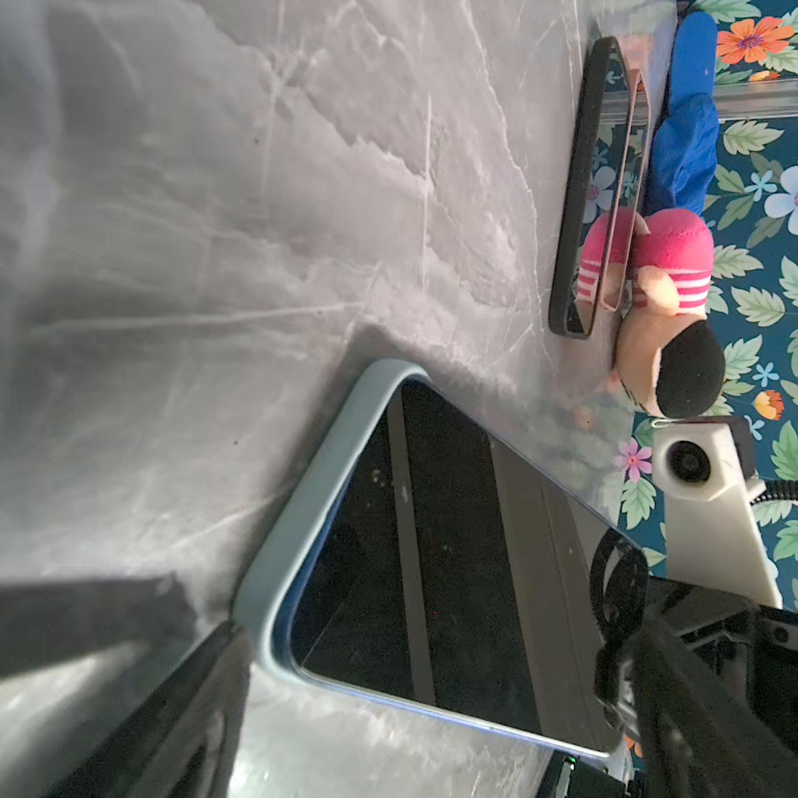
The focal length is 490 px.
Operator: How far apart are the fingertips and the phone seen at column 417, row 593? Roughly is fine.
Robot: 3 cm
